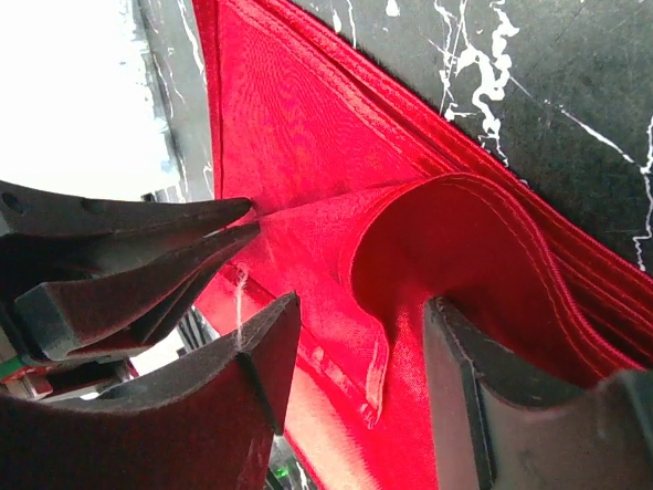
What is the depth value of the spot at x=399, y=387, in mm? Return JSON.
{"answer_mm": 185}

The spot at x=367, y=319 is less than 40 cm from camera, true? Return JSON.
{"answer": true}

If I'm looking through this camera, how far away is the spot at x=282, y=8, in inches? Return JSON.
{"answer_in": 6.4}

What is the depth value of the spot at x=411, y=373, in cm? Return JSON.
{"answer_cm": 17.3}

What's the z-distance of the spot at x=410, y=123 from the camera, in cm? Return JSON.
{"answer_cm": 12.9}

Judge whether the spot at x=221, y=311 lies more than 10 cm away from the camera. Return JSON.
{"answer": true}

